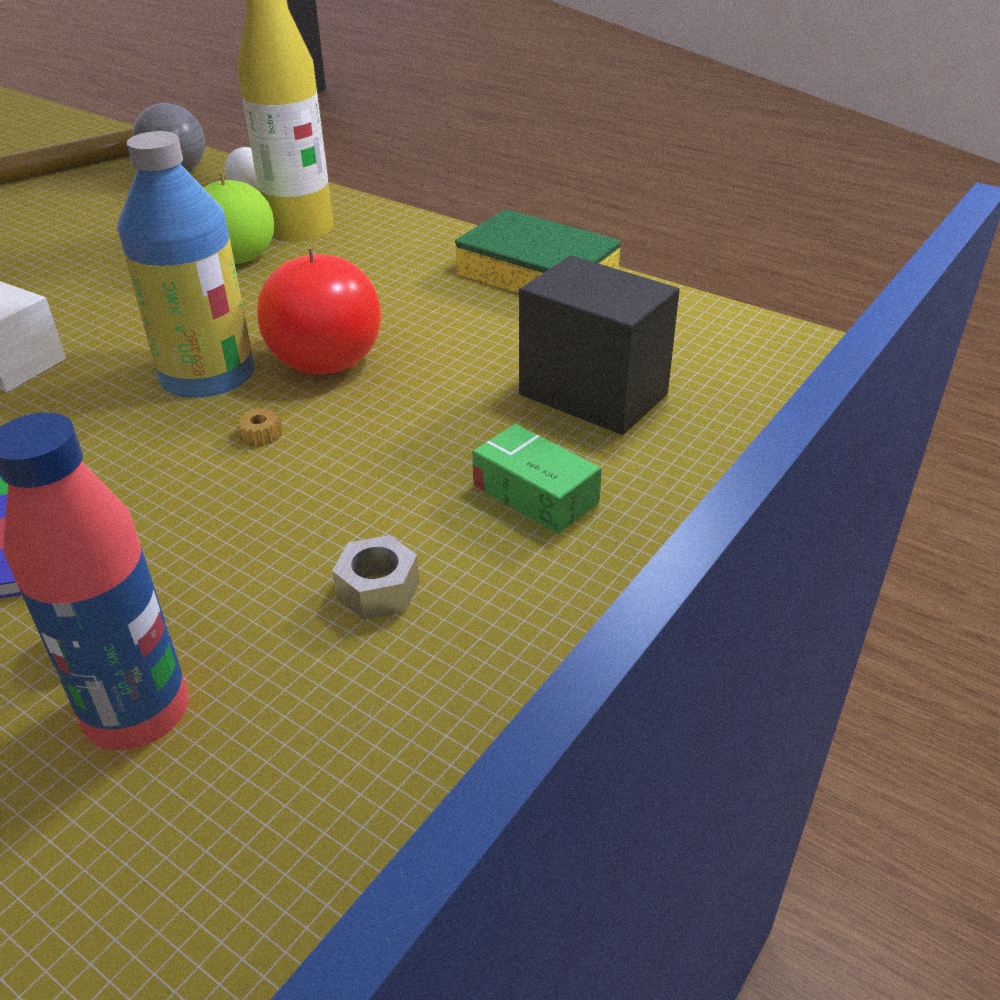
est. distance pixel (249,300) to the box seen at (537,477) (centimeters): 34.1
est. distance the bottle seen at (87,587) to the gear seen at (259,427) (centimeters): 24.8
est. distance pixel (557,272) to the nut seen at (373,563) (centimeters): 23.2
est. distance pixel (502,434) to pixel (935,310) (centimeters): 25.6
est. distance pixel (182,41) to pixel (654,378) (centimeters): 438.2
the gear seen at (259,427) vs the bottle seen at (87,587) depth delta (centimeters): 23.5
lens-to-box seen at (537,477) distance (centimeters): 55.8
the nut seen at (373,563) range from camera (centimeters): 53.2
